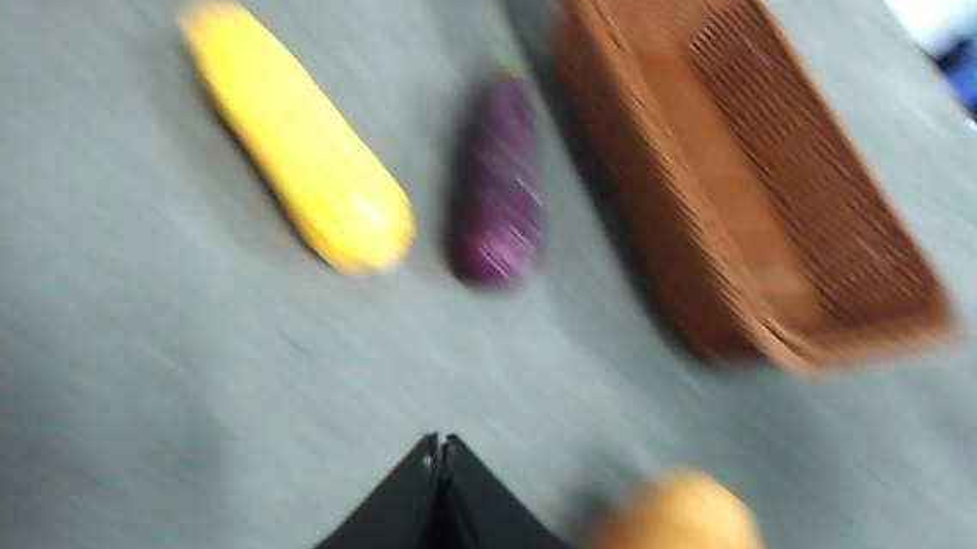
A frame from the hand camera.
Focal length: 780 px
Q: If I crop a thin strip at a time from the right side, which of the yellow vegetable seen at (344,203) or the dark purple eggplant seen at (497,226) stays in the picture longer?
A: the yellow vegetable
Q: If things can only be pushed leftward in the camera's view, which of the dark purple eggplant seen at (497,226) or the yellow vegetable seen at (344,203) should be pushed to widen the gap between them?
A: the yellow vegetable
